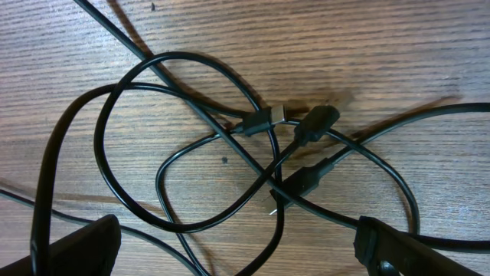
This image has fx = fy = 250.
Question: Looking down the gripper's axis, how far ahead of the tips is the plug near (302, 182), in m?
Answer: Approx. 0.035 metres.

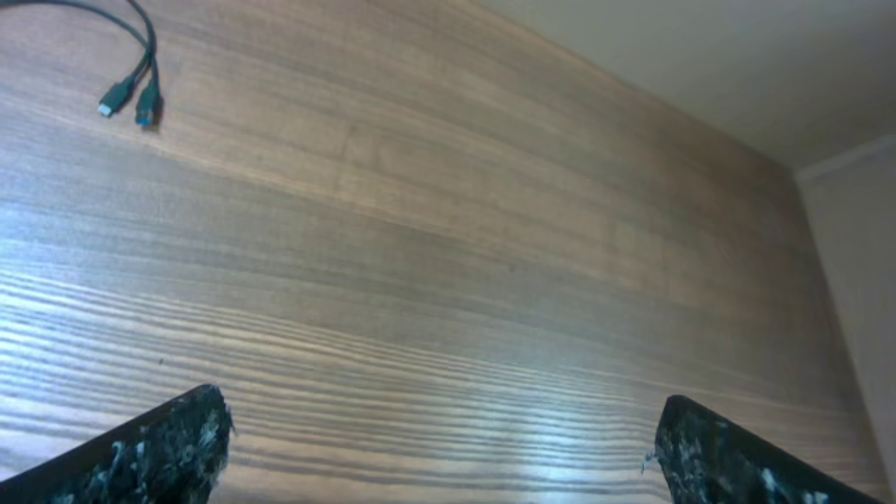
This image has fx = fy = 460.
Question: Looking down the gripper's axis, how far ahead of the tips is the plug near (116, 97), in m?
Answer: Approx. 0.323 metres.

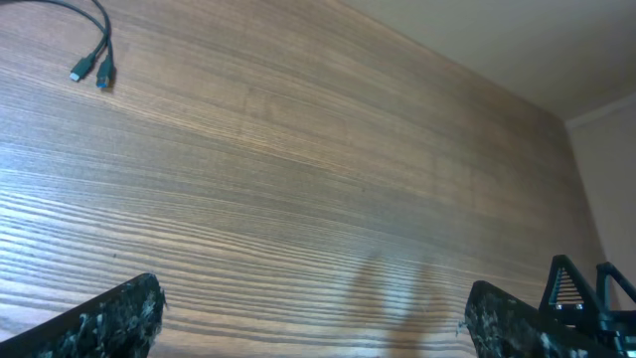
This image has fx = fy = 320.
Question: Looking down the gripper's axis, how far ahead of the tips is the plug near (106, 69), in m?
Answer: Approx. 0.333 metres.

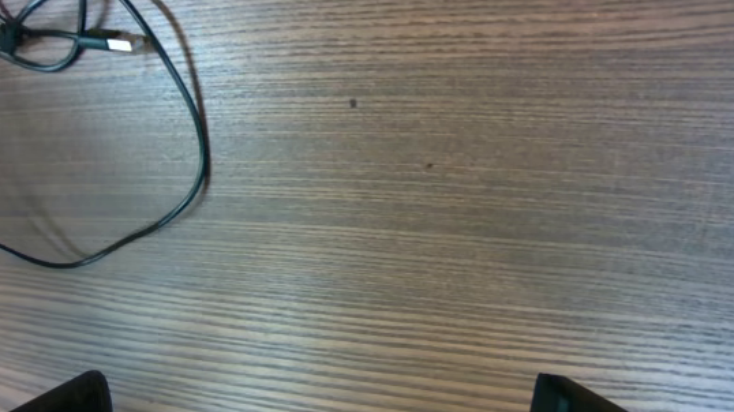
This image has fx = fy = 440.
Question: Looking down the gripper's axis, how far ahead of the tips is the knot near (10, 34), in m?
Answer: Approx. 0.182 metres.

